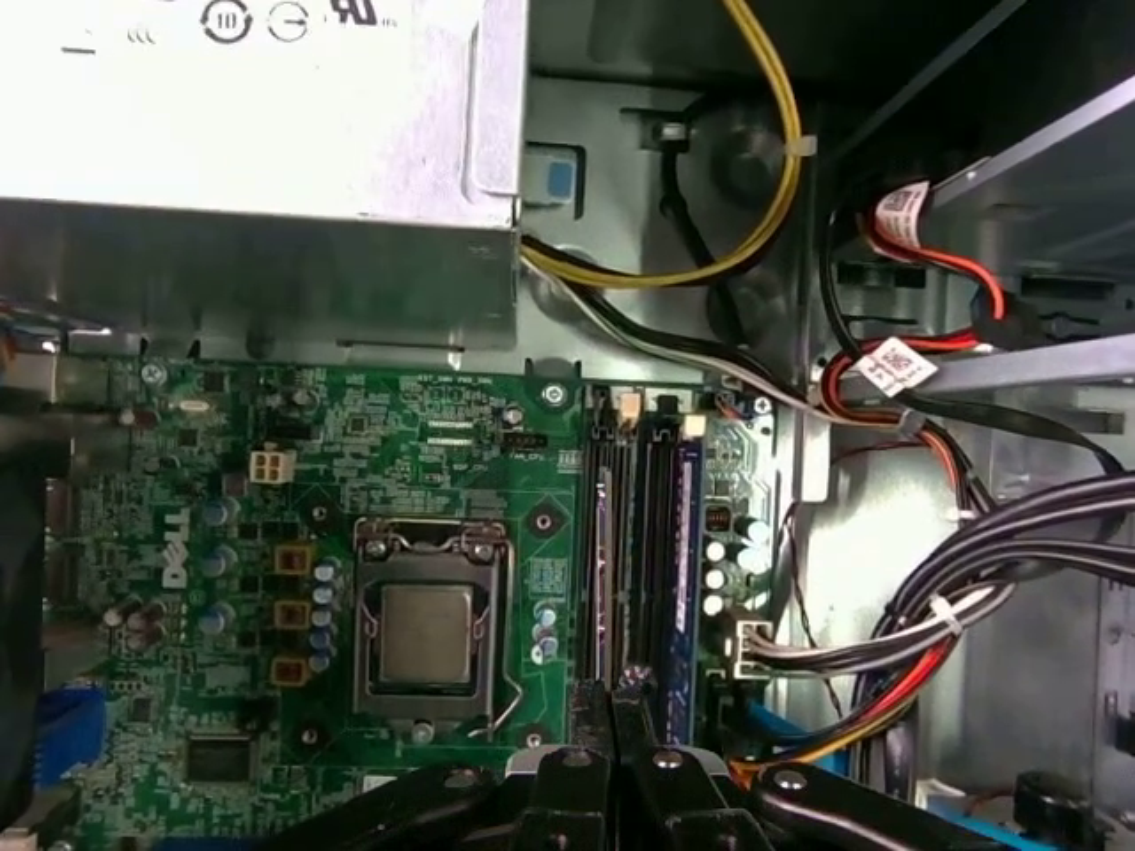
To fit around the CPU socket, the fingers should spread 0.048 m.
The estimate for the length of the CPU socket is 0.067 m.
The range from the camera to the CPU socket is 0.232 m.
